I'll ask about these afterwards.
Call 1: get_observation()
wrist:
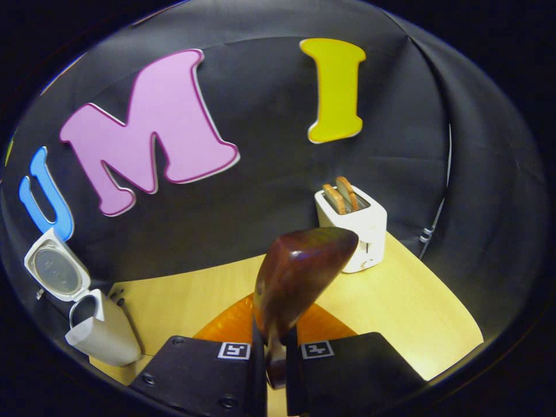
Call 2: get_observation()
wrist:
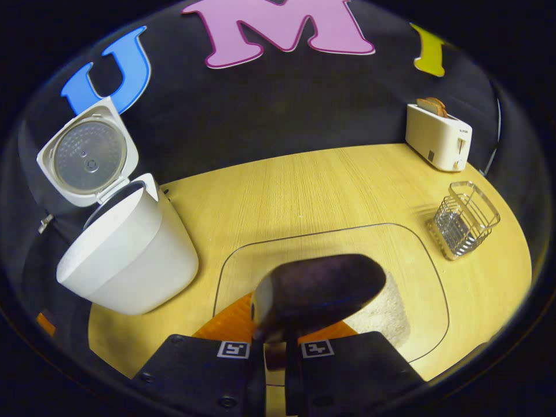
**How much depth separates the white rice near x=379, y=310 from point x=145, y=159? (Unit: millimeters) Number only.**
250

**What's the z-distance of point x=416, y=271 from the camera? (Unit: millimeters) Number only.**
217

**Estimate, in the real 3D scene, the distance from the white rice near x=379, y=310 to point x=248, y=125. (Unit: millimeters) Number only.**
497

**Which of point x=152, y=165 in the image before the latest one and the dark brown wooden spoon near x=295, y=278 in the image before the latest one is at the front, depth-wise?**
dark brown wooden spoon near x=295, y=278 in the image before the latest one

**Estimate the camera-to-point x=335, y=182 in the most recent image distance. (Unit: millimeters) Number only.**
417

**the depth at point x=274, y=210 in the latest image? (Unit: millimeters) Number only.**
393

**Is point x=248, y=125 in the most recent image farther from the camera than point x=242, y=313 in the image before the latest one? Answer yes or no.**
yes

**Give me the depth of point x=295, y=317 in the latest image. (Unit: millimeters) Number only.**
50

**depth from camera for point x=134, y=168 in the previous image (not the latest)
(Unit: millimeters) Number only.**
279

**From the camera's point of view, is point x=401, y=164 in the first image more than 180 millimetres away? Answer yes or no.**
yes

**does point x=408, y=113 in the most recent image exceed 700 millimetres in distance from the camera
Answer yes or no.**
no

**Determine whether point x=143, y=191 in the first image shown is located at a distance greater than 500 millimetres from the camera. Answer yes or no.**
no

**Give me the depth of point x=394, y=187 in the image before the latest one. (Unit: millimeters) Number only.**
482

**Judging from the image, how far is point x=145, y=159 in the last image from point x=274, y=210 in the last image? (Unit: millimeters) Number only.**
428

